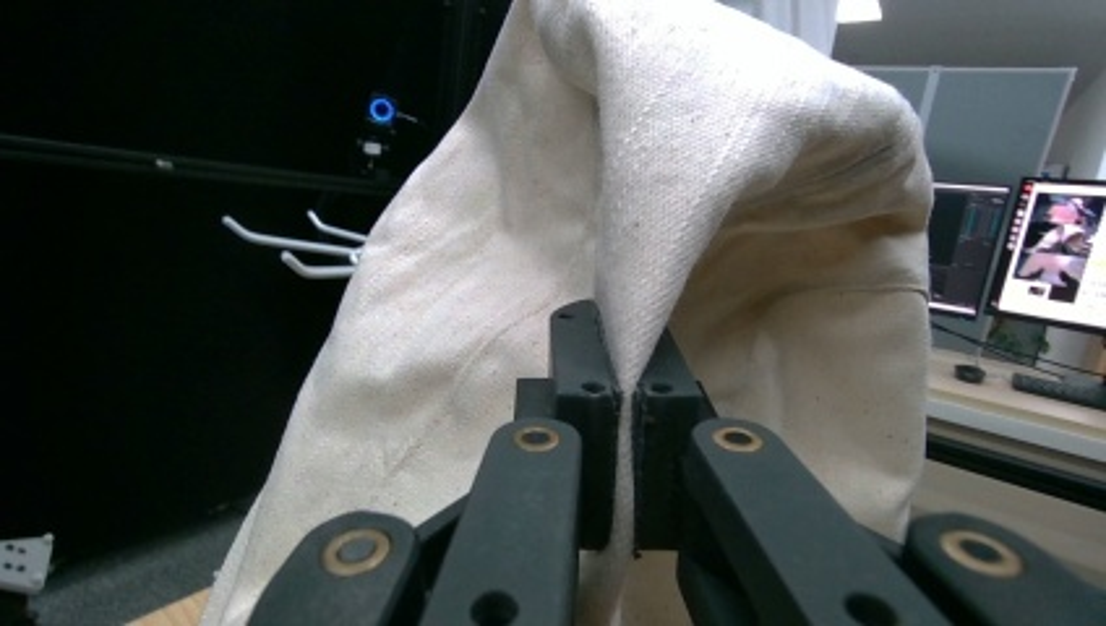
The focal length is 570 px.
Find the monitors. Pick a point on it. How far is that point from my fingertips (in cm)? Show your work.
Where the fingertips would meet: pixel (596, 345), depth: about 11.2 cm
Monitors: pixel (1042, 256), depth: about 133.4 cm
Forward = object depth - fingertip depth = 133.4 - 11.2 = 122.2 cm
Right of the fingertips: about 115.3 cm
Down from the fingertips: about -13.8 cm
Distance = sqrt(forward^2 + right^2 + down^2) = sqrt(122.2^2 + 115.3^2 + (-13.8)^2) = 168.6 cm
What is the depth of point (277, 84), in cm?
126.0
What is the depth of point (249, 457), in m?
1.517
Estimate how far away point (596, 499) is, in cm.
8.3
